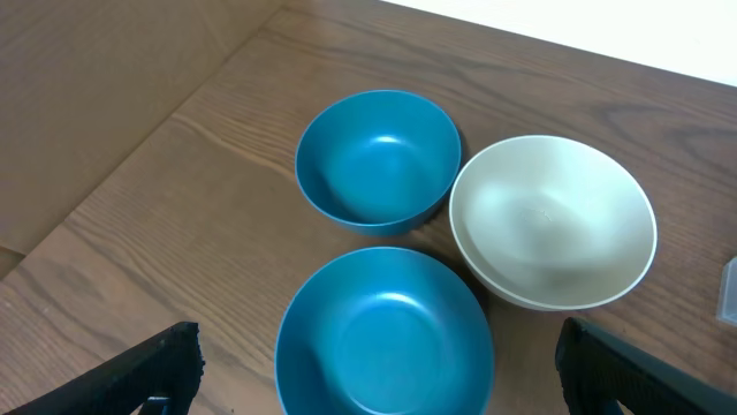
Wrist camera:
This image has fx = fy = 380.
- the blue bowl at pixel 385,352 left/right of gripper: Right.
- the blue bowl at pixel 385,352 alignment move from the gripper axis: 13 mm right; 194 mm down.
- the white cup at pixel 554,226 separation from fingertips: 344 mm.
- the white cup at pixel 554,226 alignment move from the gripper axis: 188 mm right; 113 mm down.
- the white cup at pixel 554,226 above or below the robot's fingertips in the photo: Above.
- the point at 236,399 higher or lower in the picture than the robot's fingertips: Lower.
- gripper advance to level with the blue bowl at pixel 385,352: 176 mm.
